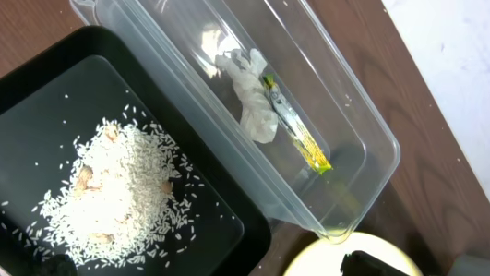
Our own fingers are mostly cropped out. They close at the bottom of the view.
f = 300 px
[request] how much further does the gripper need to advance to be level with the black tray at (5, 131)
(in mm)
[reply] 171 mm
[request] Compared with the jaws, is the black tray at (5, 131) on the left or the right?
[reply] Left
